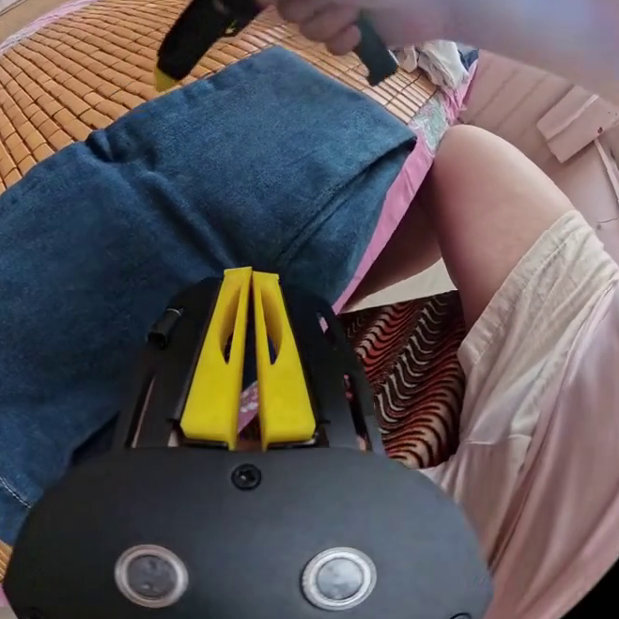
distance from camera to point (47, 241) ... 151 mm.
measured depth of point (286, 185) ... 228 mm.
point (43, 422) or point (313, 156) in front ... Point (43, 422).
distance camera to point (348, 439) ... 67 mm.
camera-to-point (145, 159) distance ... 192 mm.
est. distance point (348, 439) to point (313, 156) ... 257 mm.
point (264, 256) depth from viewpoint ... 212 mm.
